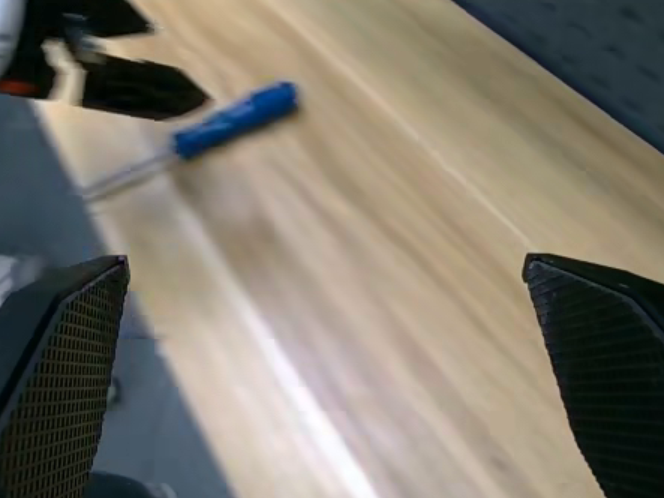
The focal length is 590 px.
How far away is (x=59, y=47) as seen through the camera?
0.849 ft

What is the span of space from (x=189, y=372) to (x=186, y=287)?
0.05 metres

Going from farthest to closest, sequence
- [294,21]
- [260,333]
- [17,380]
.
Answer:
1. [294,21]
2. [260,333]
3. [17,380]

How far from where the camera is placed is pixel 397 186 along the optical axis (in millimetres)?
342

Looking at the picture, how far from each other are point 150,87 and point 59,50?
1.93 inches

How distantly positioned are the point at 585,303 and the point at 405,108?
0.30m

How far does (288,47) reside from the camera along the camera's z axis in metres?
0.41

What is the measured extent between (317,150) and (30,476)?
1.018 feet

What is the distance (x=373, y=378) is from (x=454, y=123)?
165 millimetres

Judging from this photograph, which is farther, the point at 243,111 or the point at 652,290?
the point at 243,111

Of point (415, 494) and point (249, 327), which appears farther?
point (249, 327)

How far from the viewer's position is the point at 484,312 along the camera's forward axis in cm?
30.0

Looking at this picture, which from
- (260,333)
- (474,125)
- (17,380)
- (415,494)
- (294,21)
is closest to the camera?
(17,380)

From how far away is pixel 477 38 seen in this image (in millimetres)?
402

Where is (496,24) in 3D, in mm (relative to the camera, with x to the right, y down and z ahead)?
(109, -150, 399)

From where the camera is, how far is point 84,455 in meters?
0.08

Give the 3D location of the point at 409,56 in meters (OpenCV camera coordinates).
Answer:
(0.052, -0.129, 0.396)

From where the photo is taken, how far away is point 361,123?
368 mm

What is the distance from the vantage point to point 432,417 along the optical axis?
0.28 meters

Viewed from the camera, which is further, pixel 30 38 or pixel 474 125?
pixel 474 125

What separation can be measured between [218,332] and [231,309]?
14mm

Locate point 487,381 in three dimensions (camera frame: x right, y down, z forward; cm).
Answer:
(7.1, 6.1, 28.4)

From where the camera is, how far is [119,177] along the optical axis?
0.36 m
